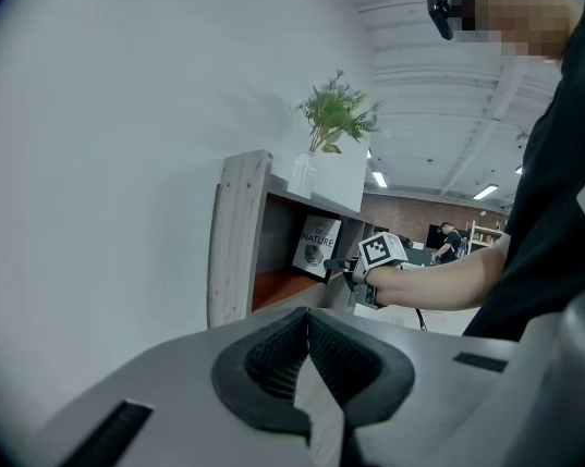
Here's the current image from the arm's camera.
true distance the spot at (277,82) to the spot at (370,169) - 4.21 meters
true distance the spot at (454,198) to the spot at (159,222) - 5.69 meters
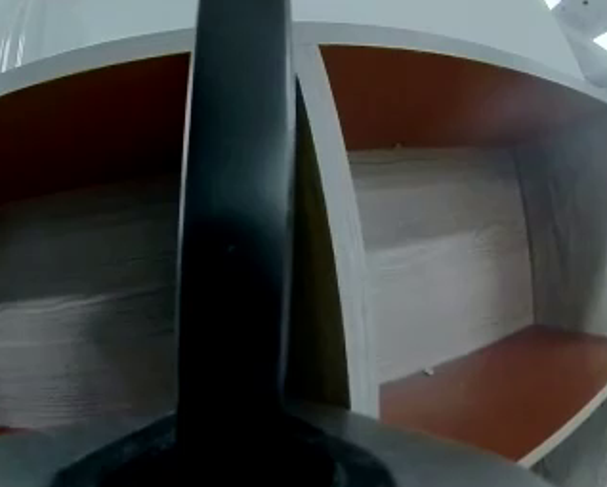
true distance the spot at (44,402) to the spot at (321,178) - 0.27 meters
true distance the spot at (428,295) to the spot at (491,201) - 0.13 meters
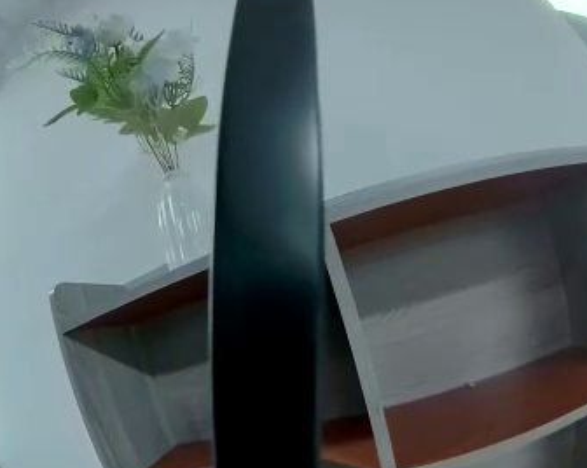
true distance the spot at (472,289) to the spot at (514,357) - 0.11 meters
true distance the spot at (226,313) to the spot at (165,339) - 0.35 meters
